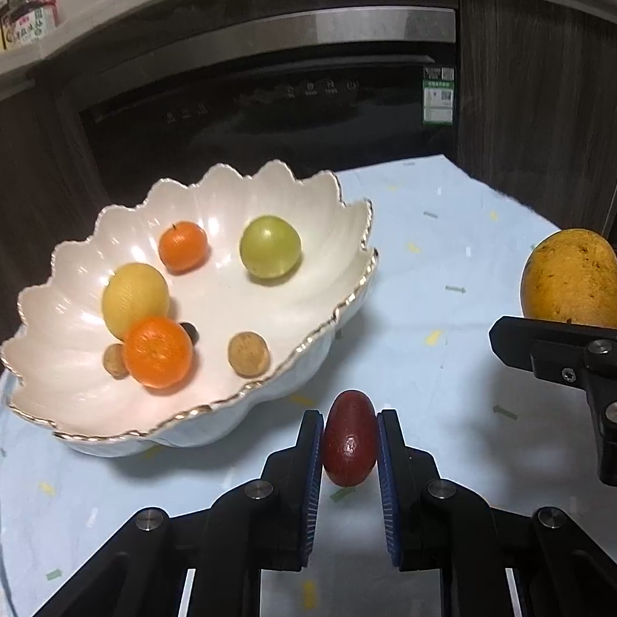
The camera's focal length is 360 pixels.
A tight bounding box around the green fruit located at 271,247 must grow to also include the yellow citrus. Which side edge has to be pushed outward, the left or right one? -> left
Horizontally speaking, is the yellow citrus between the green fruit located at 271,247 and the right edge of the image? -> no
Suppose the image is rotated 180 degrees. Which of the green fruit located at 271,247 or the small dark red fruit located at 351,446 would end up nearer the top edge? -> the small dark red fruit
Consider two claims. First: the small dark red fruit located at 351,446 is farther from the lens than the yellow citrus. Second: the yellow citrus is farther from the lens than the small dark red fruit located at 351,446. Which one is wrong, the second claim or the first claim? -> the first claim
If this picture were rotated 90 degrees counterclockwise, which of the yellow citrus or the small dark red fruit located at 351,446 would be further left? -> the yellow citrus
